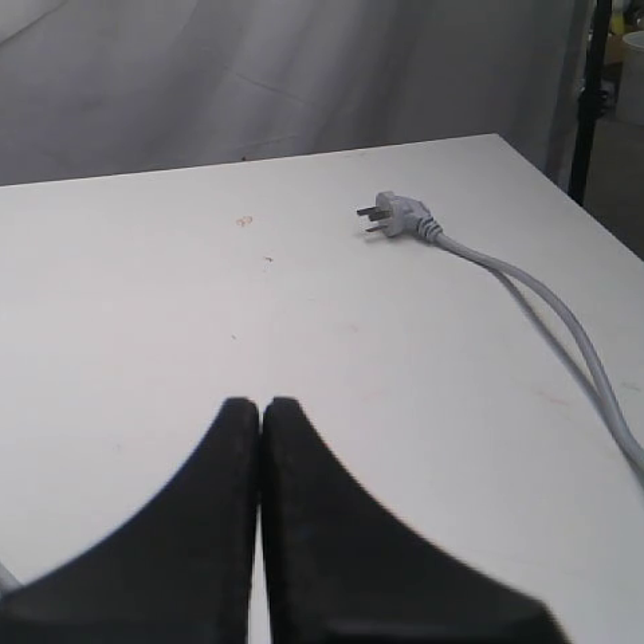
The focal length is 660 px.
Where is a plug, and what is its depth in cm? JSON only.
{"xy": [396, 215], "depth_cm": 51.4}
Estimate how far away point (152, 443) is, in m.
0.360
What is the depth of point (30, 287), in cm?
50.2
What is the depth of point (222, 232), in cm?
55.2
